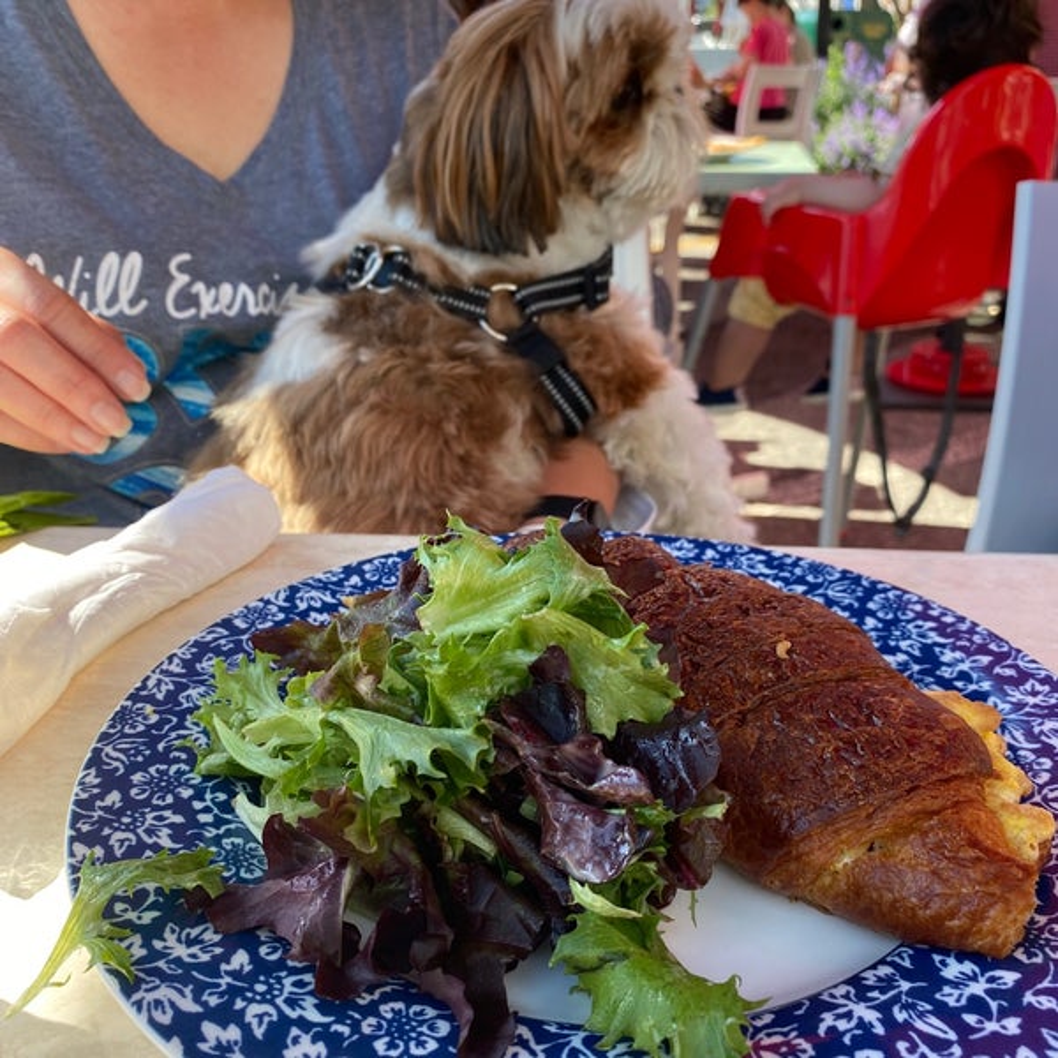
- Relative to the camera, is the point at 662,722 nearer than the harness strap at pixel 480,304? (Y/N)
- Y
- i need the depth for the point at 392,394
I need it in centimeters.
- 92.9 cm
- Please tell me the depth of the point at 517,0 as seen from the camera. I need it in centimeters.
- 97.0 cm
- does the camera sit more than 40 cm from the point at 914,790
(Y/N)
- Y
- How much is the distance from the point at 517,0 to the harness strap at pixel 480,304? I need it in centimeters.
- 17.6 cm
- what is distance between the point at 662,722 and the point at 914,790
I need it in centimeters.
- 10.6 cm
